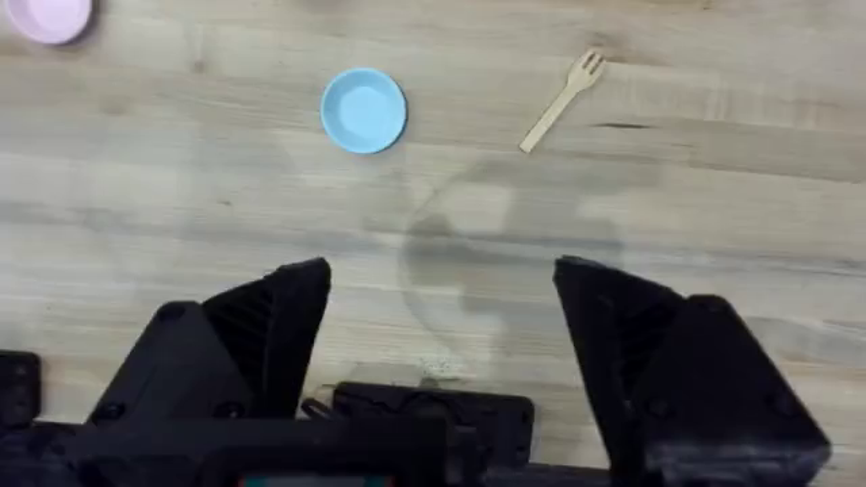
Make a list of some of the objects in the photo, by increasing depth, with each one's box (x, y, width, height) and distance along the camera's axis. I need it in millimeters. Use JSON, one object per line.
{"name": "wooden fork", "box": [520, 50, 85, 103], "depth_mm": 463}
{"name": "blue bowl", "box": [321, 68, 86, 86], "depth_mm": 466}

